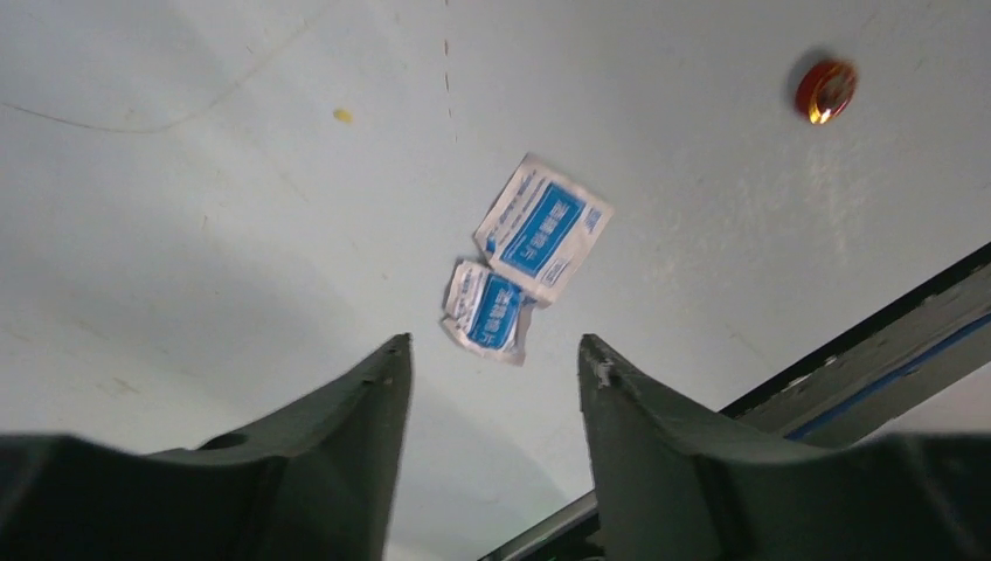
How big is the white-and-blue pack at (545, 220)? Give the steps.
Actual span ≈ 4.9 cm
Endpoints: (508, 278), (571, 181)
Apparent span = √((571 - 508)² + (278 - 181)²) = 116 px
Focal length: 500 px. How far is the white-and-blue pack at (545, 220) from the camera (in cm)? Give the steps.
Depth = focal length · actual span / apparent span = 500 · 4.9 / 116 = 21.1 cm
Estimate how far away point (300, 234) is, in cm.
18.7
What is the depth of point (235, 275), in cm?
18.7
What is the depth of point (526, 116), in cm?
19.0
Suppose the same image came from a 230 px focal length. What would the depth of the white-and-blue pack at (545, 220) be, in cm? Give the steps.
Depth = focal length · actual span / apparent span = 230 · 4.9 / 116 = 9.7 cm
